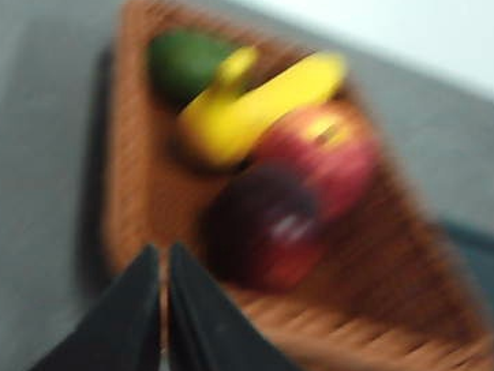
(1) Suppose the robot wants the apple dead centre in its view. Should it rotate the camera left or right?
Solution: right
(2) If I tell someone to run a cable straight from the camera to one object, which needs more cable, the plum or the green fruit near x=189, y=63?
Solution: the green fruit
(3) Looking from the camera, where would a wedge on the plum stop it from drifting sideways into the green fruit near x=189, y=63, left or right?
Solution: left
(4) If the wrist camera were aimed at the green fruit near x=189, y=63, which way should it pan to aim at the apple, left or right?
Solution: right
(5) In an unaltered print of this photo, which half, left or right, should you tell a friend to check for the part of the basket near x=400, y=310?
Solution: right
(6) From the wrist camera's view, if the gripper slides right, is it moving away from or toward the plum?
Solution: toward
